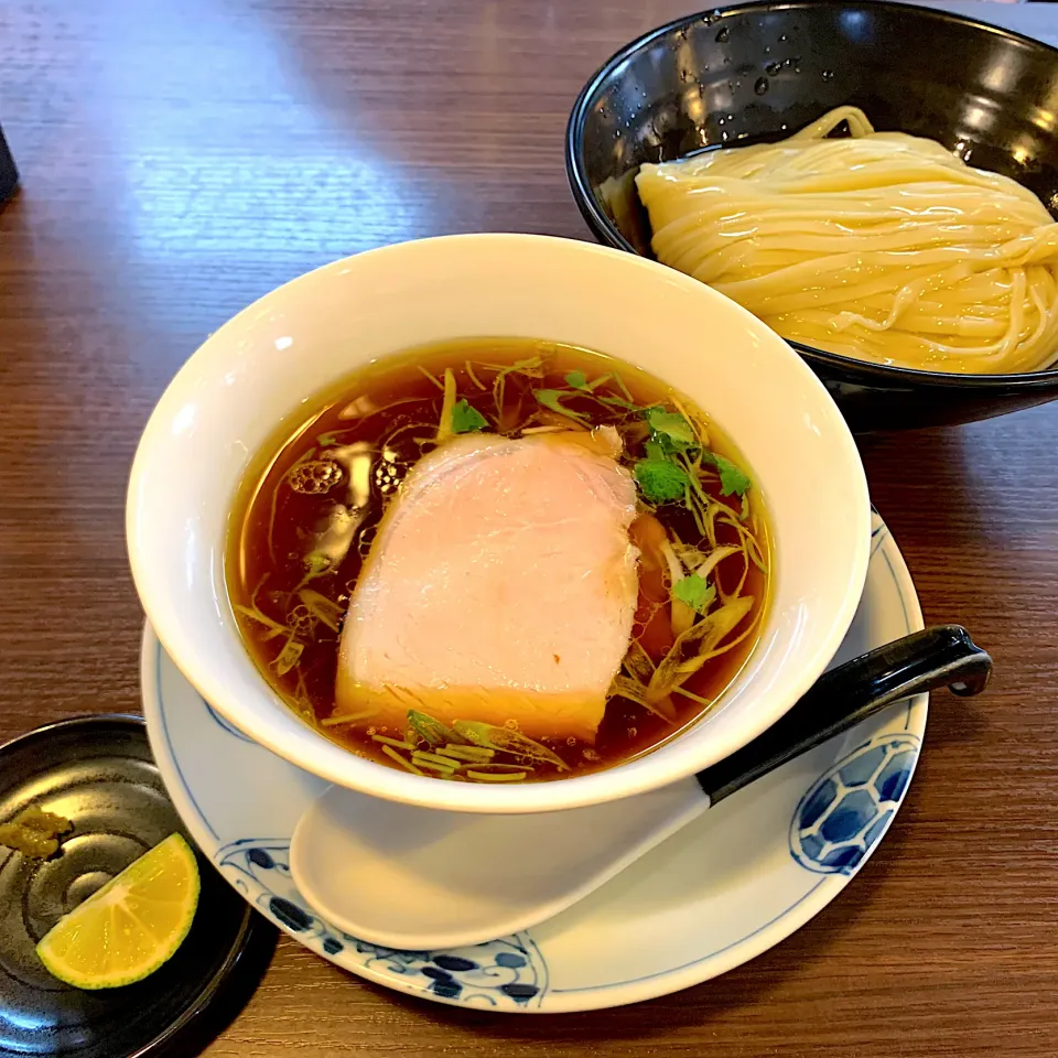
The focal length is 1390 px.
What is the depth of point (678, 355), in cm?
36.3
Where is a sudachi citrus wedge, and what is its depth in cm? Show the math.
Pixel: (127, 921)
Opposite edges: (60, 980), (196, 863)
Span in the image = √((196 − 60)² + (980 − 863)²) = 179 px
Physical span ≈ 4.1 cm
Depth = focal length × physical span / span in the image = 1390 × 4.1 / 179 = 31.8 cm
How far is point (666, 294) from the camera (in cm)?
35.3
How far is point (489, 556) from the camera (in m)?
0.36
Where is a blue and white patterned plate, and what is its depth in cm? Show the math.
Pixel: (632, 911)
Opposite edges: (218, 862), (885, 829)
Span in the image = √((885 − 218)² + (862 − 829)²) = 668 px
Physical span ≈ 15.4 cm
Depth = focal length × physical span / span in the image = 1390 × 15.4 / 668 = 32.0 cm
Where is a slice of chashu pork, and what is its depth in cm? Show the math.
Pixel: (498, 586)
Opposite edges: (386, 725), (617, 436)
Span in the image = √((617 − 386)² + (725 − 436)²) = 370 px
Physical span ≈ 9.3 cm
Depth = focal length × physical span / span in the image = 1390 × 9.3 / 370 = 34.9 cm
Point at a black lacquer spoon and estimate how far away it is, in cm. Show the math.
Pixel: (576, 845)
Opposite edges: (323, 911), (990, 664)
Span in the image = √((990 − 323)² + (911 − 664)²) = 711 px
Physical span ≈ 16.5 cm
Depth = focal length × physical span / span in the image = 1390 × 16.5 / 711 = 32.3 cm
